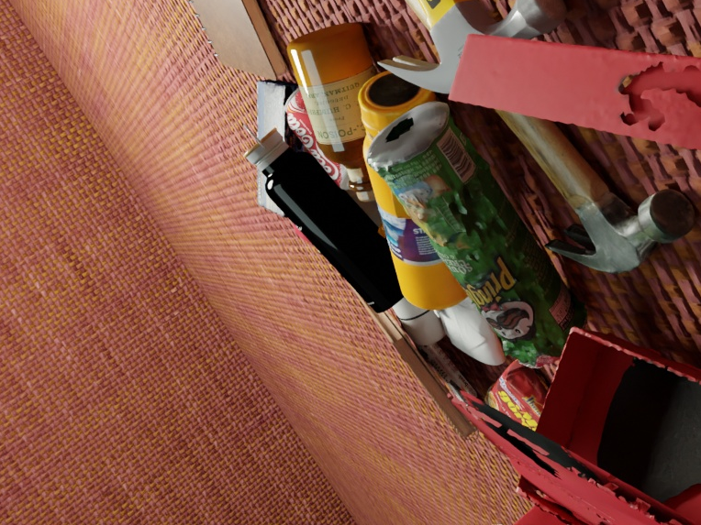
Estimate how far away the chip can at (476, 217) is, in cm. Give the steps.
Edges: (394, 120), (562, 353)
Real span parallel to the image plane ≈ 21.9 cm
Span in the image = √((562 - 394)² + (353 - 120)²) = 287 px
Focal length ≈ 840 px
Depth = focal length · real span / span in the image = 840 · 21.9 / 287 = 64.1 cm
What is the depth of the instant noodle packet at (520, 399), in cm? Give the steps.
Edges: (489, 387), (541, 414)
Real span parallel to the image plane ≈ 6.1 cm
Span in the image = √((541 - 489)² + (414 - 387)²) = 59 px
Depth = focal length · real span / span in the image = 840 · 6.1 / 59 = 86.8 cm
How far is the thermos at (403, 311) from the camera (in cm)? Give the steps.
Edges: (348, 190), (434, 344)
Real span parallel to the image plane ≈ 19.4 cm
Span in the image = √((434 - 348)² + (344 - 190)²) = 176 px
Depth = focal length · real span / span in the image = 840 · 19.4 / 176 = 92.6 cm
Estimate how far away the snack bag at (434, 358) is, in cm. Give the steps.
Edges: (429, 312), (475, 395)
Real span parallel to the image plane ≈ 12.2 cm
Span in the image = √((475 - 429)² + (395 - 312)²) = 95 px
Depth = focal length · real span / span in the image = 840 · 12.2 / 95 = 107.9 cm
